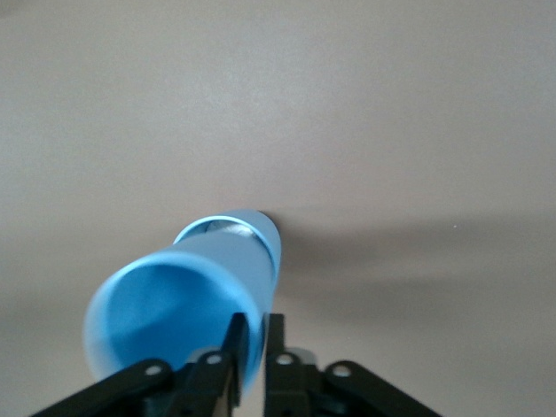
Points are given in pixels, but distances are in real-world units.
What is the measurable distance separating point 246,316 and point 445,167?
0.812ft

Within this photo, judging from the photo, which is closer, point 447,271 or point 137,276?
point 137,276

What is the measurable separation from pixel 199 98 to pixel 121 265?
19.6 cm

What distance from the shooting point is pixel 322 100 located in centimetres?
31.9

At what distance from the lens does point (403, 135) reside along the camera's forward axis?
12.36 inches

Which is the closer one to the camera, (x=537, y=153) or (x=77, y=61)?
(x=537, y=153)

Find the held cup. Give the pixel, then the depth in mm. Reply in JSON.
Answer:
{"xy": [188, 305], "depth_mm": 204}

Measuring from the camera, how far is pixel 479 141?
306 mm

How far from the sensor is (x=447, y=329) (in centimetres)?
33.4

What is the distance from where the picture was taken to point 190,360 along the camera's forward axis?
125 millimetres

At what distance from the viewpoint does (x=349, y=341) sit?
0.348 meters

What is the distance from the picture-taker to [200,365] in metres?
0.115

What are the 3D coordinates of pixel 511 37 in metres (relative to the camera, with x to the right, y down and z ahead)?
(0.201, -0.148, 0.291)

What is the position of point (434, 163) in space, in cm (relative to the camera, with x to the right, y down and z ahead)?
(14.4, -4.2, 31.4)

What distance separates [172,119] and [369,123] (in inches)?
7.51

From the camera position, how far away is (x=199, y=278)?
23.2cm

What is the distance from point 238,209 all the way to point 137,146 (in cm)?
12.4

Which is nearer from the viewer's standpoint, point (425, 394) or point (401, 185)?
point (401, 185)
